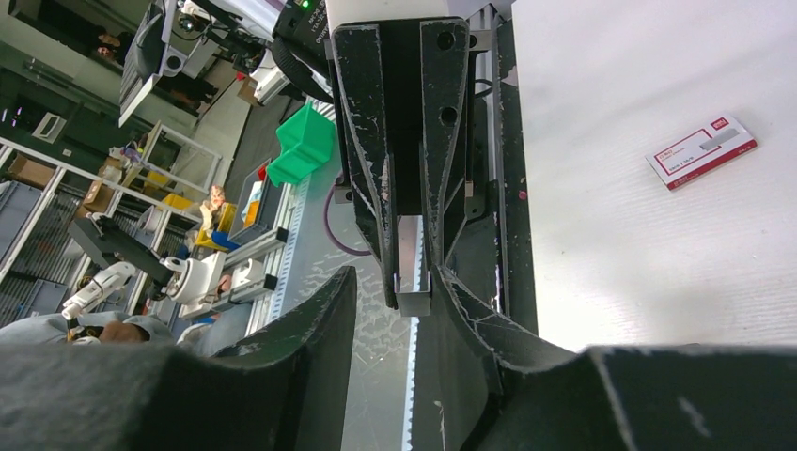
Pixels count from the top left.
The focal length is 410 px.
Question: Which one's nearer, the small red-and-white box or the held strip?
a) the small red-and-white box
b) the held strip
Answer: b

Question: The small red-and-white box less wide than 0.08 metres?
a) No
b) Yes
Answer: b

